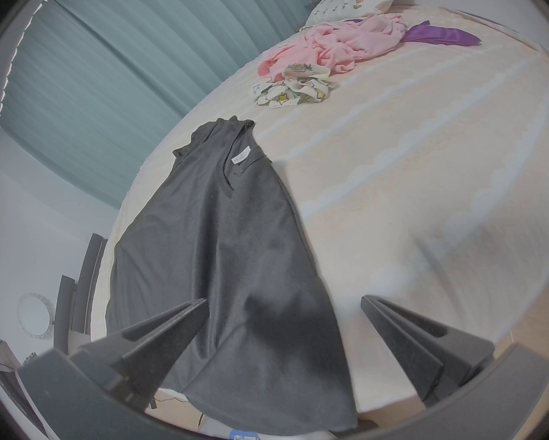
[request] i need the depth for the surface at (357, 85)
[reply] It's roughly 0.177 m from the lens.
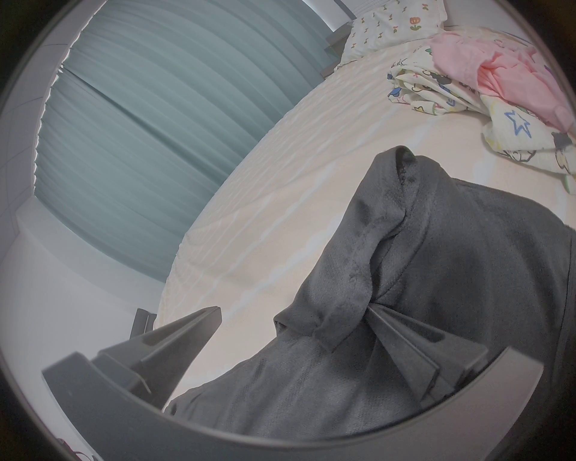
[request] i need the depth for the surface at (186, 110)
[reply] It's roughly 0.845 m from the lens.
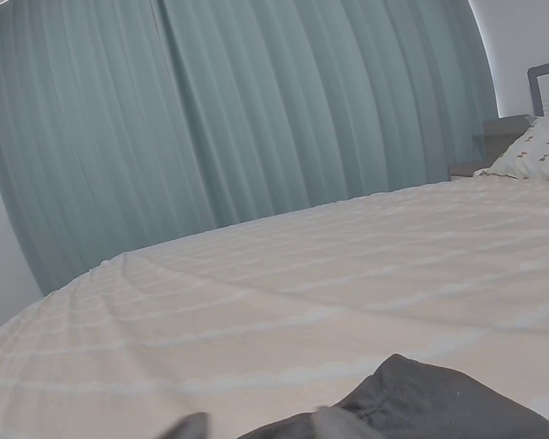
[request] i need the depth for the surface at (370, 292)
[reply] It's roughly 0.257 m from the lens.
